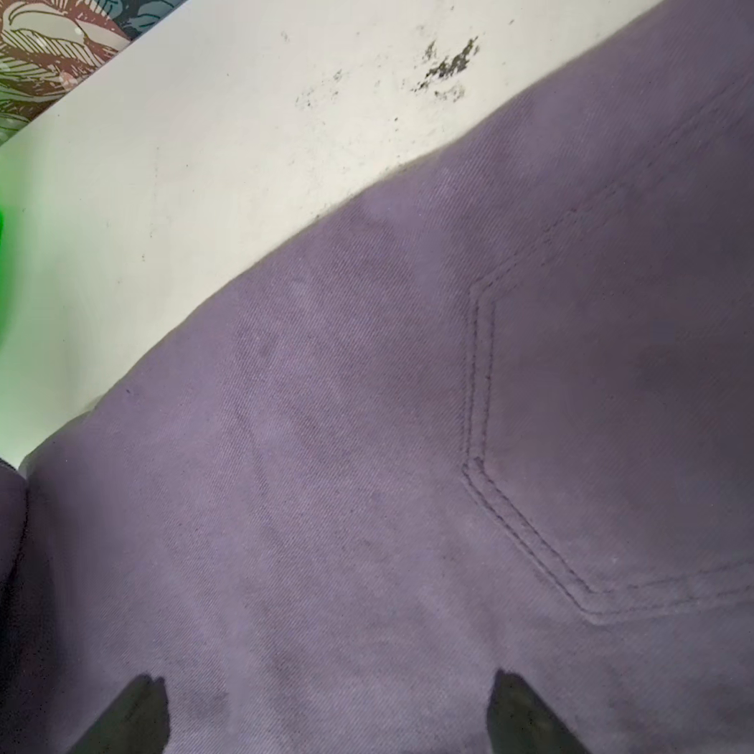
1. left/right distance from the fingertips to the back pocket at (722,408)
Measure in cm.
Should be 11.8 cm to the right.
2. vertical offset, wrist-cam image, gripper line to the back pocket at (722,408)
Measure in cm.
That's 2.7 cm up, gripper frame.
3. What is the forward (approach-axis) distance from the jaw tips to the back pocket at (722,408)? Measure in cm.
Roughly 7.0 cm.
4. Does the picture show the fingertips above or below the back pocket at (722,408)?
The fingertips appear below the back pocket at (722,408) in the picture.
